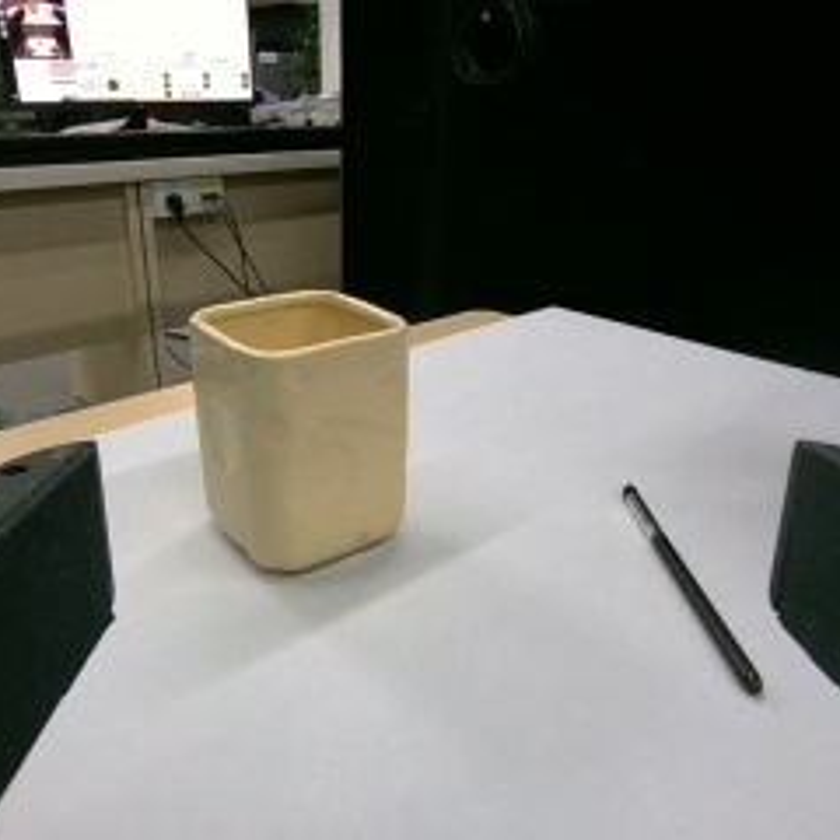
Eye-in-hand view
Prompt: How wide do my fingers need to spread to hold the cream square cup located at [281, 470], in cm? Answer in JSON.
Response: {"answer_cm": 9.5}

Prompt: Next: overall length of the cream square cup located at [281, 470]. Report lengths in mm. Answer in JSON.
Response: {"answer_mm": 134}

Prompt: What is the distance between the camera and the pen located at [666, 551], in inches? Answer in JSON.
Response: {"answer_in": 14.2}

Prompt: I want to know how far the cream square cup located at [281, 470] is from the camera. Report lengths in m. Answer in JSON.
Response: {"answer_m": 0.319}

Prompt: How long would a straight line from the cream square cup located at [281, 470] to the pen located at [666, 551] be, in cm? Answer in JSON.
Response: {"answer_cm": 18.6}

